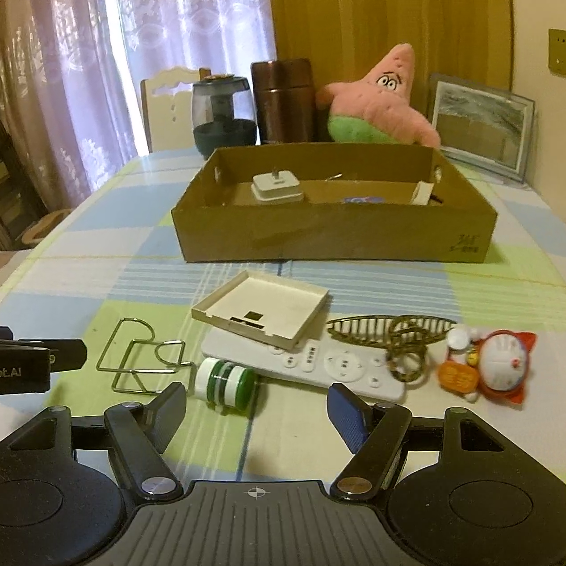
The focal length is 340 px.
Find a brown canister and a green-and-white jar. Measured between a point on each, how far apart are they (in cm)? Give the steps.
Brown canister: pixel (283, 101), depth ≈ 49.1 cm
Green-and-white jar: pixel (228, 383), depth ≈ 20.9 cm
Offset in the image plane ≈ 40.8 cm
Depth offset = 49.1 - 20.9 = 28.2 cm
Total distance = √(offset in the image plane² + depth offset²) = √(40.8² + 28.2²) = 49.6 cm
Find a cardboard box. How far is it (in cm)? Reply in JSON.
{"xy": [333, 236], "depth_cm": 31.2}
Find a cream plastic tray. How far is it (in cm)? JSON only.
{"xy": [264, 315], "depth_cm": 26.5}
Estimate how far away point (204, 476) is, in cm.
18.9
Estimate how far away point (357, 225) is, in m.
0.300
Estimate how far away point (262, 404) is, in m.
0.224
